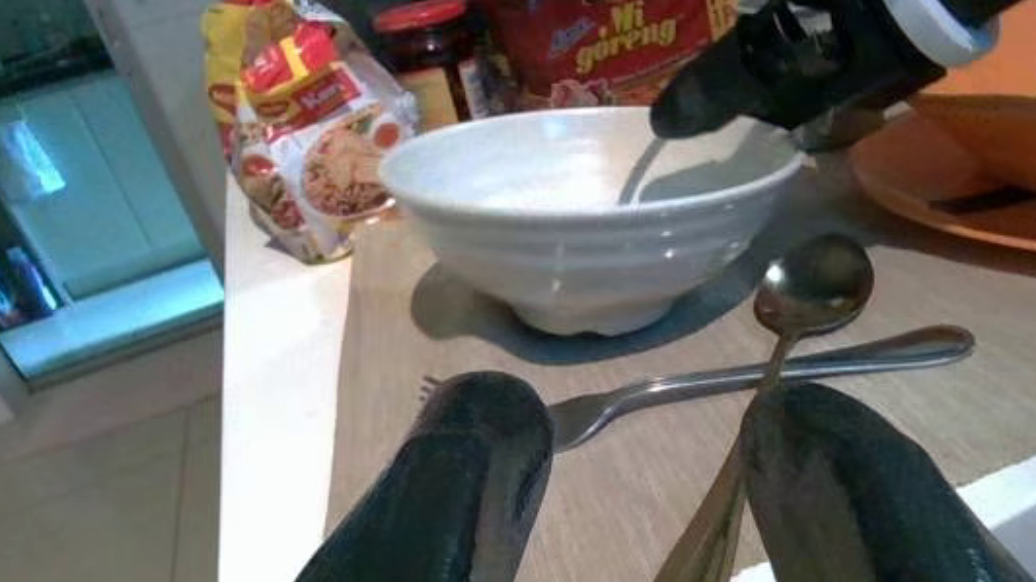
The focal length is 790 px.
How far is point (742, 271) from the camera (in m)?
0.340
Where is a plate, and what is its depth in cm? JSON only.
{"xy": [914, 176], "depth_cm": 36.3}
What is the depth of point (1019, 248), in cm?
29.5
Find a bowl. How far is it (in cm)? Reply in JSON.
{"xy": [577, 218], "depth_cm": 25.0}
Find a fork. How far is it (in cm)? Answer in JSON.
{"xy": [577, 417], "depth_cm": 27.2}
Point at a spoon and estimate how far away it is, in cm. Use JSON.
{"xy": [814, 291], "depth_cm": 30.7}
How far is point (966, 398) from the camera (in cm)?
24.5
